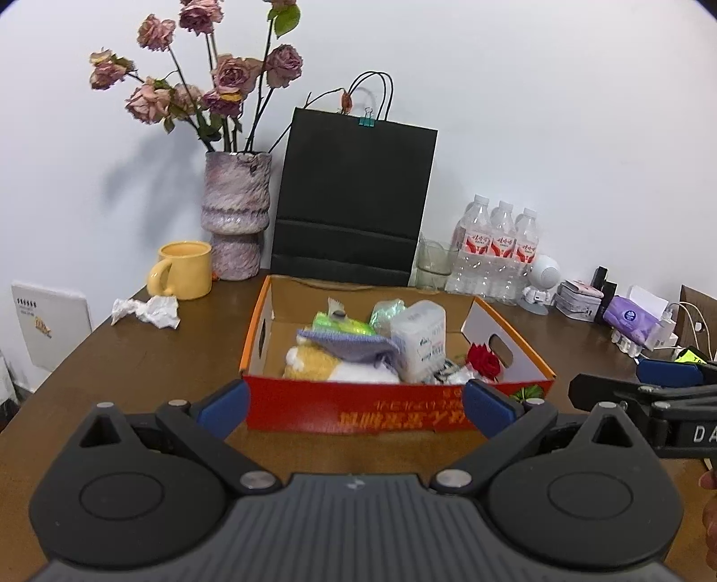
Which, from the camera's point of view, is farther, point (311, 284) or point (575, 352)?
point (575, 352)

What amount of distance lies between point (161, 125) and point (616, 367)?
3.532 feet

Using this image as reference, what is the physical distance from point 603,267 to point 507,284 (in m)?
0.335

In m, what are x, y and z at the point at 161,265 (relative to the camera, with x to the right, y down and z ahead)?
(-0.302, -0.054, 0.453)

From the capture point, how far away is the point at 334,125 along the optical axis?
0.513m

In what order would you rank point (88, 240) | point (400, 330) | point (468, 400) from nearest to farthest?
point (468, 400), point (400, 330), point (88, 240)

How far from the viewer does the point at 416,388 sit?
0.287 metres

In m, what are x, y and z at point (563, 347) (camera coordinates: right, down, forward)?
(0.402, 0.092, 0.561)

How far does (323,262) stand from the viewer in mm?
594

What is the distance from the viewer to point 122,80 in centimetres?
37.2

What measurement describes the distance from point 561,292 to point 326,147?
669 mm

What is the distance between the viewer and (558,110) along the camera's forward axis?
581 millimetres

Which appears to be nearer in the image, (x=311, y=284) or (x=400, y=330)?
(x=400, y=330)

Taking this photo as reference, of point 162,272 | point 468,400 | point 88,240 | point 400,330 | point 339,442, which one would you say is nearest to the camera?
point 468,400

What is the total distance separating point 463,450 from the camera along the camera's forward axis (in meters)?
0.305

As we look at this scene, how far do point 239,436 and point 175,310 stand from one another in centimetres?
25.1

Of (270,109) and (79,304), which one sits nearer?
(270,109)

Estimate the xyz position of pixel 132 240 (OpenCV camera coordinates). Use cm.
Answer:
(-54.0, -14.4, 66.7)

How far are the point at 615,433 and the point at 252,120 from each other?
2.346 feet

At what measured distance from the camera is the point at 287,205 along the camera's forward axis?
1.809ft

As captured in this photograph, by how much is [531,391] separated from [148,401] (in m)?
0.409

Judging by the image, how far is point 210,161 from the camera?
50.9cm

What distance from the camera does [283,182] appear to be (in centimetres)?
53.6
